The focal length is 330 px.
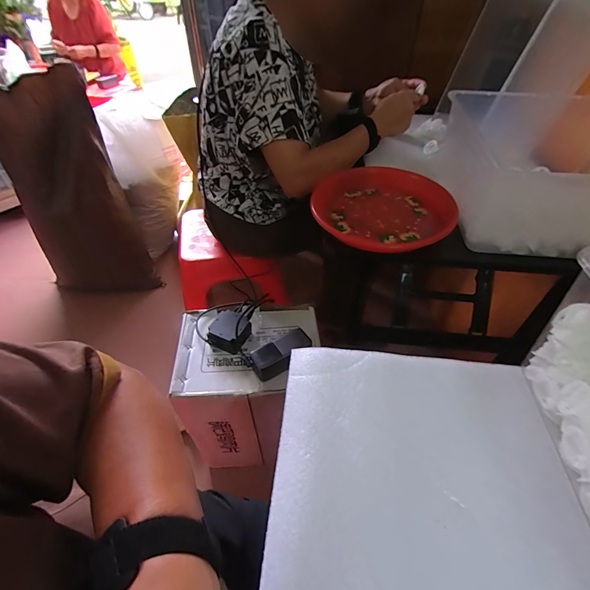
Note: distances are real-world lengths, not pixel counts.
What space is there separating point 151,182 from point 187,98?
364 millimetres

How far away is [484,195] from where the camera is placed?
1.743ft

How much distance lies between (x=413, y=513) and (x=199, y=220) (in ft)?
3.227

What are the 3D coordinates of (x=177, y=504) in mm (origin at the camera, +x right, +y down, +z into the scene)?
(-72, 128, 201)

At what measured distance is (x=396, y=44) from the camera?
3.110ft

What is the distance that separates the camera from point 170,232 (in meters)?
1.535

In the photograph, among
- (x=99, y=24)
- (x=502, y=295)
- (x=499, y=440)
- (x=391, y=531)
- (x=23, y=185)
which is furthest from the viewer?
(x=99, y=24)

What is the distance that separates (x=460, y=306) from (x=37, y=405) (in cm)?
116.1

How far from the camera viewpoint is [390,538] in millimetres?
256

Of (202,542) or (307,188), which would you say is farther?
(307,188)

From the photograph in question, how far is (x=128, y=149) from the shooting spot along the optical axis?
1289 mm

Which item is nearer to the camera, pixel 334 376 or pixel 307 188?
pixel 334 376

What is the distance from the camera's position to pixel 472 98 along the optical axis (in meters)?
0.594

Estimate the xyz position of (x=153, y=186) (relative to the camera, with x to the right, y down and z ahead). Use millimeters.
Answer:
(-592, -453, 1373)

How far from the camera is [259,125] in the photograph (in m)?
0.605

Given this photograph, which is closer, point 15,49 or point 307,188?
point 307,188

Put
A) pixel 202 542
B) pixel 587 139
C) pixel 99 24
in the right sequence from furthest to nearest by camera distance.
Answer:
pixel 99 24, pixel 587 139, pixel 202 542

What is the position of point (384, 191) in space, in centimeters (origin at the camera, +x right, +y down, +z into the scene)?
(16.9, -19.7, 62.5)

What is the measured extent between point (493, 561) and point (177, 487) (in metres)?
0.240

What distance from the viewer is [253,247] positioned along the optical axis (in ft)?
2.869

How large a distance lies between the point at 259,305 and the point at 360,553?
607 millimetres

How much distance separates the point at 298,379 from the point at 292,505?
11.8 cm

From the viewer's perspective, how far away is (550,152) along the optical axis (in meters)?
0.673
